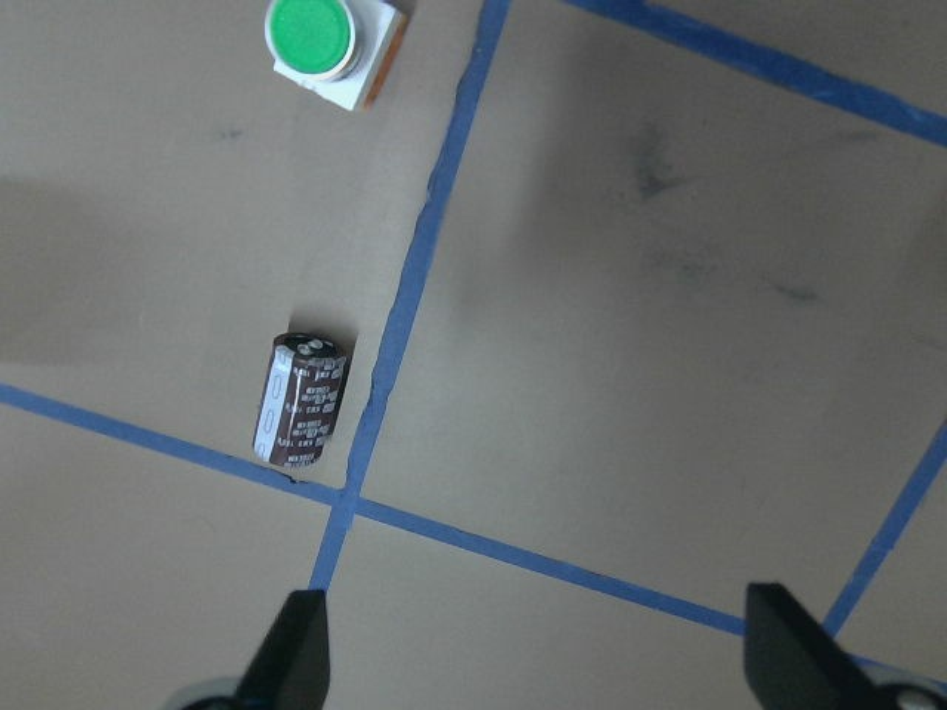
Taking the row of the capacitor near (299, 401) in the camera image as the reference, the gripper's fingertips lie below it.
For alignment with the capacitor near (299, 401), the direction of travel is left.
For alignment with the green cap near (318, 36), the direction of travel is left.
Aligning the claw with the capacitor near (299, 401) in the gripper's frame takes 0.08 metres left and 0.03 metres up.
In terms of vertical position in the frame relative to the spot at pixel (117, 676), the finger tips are further up.
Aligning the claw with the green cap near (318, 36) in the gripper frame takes 0.06 metres left and 0.15 metres up.
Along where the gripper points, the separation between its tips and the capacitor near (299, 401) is 0.12 metres.
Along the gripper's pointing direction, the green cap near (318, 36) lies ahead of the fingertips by 0.05 metres.
